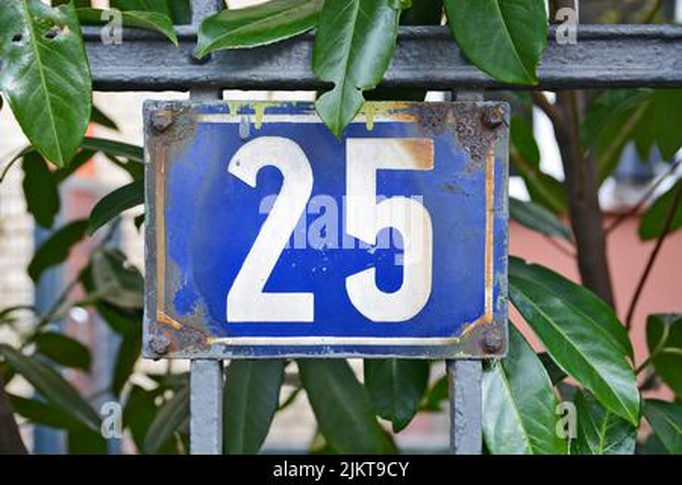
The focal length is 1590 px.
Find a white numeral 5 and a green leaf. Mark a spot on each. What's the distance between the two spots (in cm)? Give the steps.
White numeral 5: at (385, 219), depth ≈ 77.5 cm
Green leaf: at (578, 335), depth ≈ 83.2 cm
Offset across the image ≈ 11.9 cm
Depth offset = 83.2 - 77.5 = 5.7 cm
Total distance = sqrt(offset across the image^2 + depth offset^2) = sqrt(11.9^2 + 5.7^2) = 13.2 cm
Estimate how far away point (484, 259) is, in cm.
77.8
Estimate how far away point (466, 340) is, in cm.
78.0
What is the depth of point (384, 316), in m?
0.777
